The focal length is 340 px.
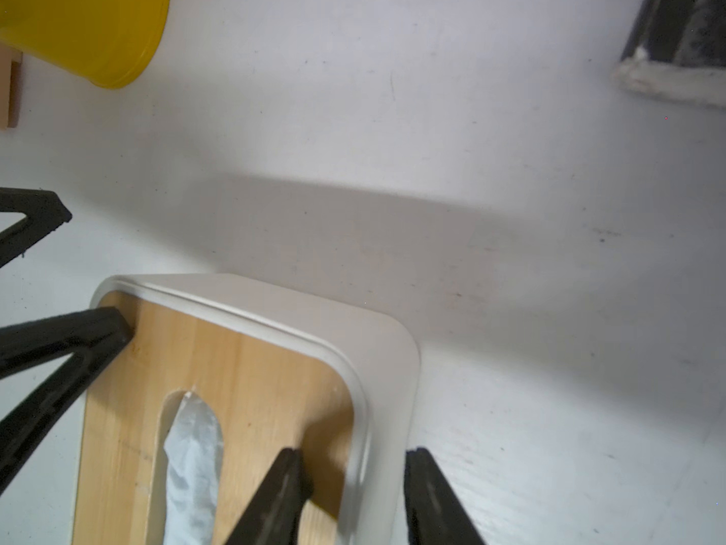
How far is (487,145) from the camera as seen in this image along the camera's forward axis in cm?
13.5

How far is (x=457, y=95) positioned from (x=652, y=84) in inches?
2.40

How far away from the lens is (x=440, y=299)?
14.2 cm

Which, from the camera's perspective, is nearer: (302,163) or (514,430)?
(514,430)

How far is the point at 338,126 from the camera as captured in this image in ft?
0.514

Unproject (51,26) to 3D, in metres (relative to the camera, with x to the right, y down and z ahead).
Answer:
(-0.156, -0.114, 0.163)

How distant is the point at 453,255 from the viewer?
0.460 feet

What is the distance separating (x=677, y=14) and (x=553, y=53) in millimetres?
34

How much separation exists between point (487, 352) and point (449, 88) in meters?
0.099

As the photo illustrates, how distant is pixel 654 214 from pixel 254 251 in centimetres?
16.3

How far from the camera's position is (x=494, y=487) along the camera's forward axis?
13.6 centimetres

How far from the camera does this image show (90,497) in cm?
12.4

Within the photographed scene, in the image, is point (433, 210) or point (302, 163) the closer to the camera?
point (433, 210)

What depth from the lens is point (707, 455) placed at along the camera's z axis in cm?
11.4

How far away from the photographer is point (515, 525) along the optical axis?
13.3cm

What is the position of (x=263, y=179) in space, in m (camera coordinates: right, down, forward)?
(-0.051, -0.044, 0.172)

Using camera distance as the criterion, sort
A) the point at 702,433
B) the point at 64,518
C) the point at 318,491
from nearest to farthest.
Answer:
the point at 318,491 < the point at 702,433 < the point at 64,518

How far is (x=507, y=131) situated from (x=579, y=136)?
2.4cm

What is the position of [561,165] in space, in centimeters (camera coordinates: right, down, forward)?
(7.1, -3.6, 12.6)

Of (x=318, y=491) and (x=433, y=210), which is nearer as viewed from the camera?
(x=318, y=491)

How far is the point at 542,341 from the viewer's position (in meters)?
0.130

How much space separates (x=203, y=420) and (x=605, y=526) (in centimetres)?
14.3

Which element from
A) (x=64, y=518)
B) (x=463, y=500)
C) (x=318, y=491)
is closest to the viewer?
(x=318, y=491)
